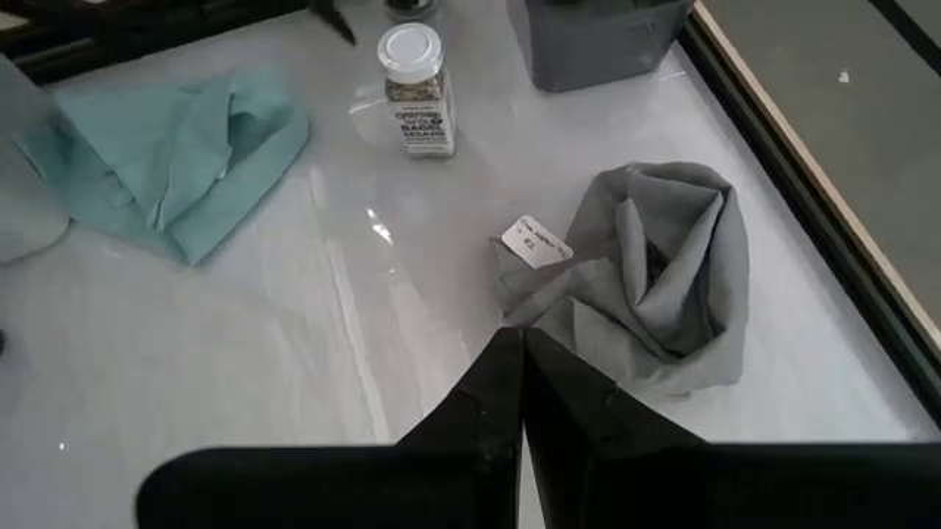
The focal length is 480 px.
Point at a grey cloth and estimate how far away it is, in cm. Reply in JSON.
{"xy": [641, 303], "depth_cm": 28.4}
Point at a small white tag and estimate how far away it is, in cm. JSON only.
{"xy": [540, 249], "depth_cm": 36.8}
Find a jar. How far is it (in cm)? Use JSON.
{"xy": [419, 96], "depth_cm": 34.1}
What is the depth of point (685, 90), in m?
0.430
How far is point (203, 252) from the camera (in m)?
0.390
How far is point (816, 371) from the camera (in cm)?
33.3
